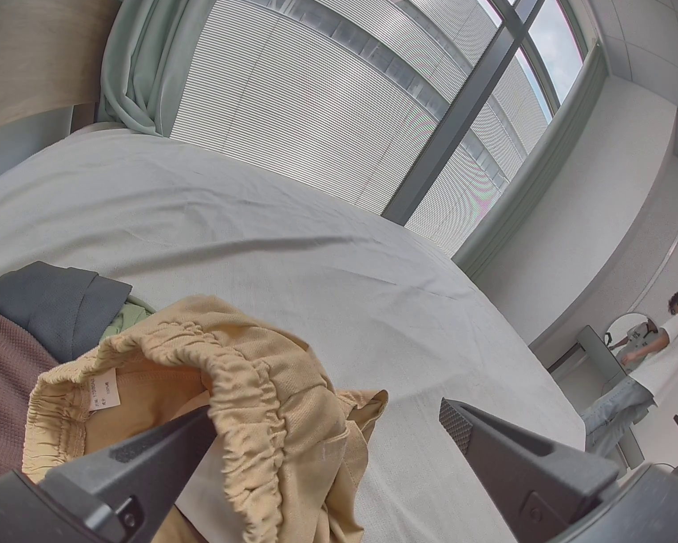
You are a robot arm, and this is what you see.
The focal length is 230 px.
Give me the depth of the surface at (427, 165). 1274 mm
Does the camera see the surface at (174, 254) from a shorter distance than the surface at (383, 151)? yep
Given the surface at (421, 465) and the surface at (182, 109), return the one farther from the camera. the surface at (182, 109)
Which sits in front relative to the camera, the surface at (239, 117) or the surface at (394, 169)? the surface at (239, 117)
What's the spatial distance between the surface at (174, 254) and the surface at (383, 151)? 1223 mm
